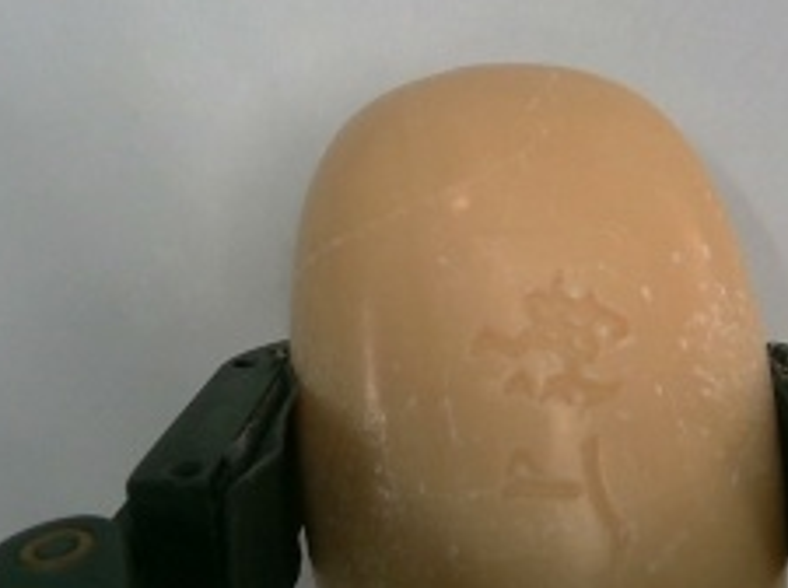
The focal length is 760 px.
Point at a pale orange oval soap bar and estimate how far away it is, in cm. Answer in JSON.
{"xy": [541, 477], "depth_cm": 6.5}
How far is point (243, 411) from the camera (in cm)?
7.6
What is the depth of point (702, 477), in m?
0.070
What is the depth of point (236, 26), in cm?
12.0
